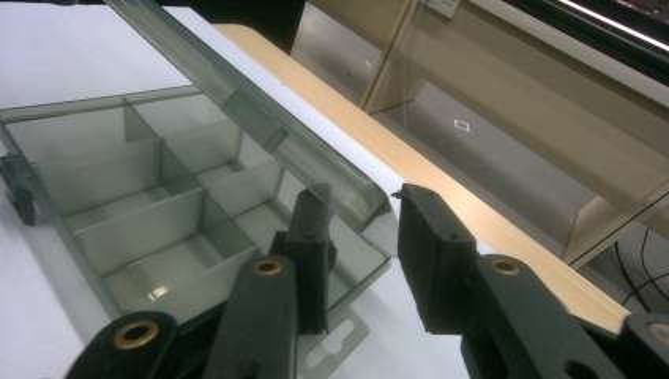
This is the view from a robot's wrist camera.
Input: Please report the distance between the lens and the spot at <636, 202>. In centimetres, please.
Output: Maybe 125.2 centimetres.
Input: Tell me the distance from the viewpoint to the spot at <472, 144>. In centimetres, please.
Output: Estimated at 202.6 centimetres.
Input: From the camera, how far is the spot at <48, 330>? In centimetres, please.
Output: Depth: 15.5 centimetres.
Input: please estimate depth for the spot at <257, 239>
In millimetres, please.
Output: I'd estimate 229 millimetres.
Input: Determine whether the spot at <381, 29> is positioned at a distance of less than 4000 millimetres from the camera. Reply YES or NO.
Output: YES
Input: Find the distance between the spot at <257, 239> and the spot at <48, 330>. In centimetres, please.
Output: Best guess: 11.3 centimetres.
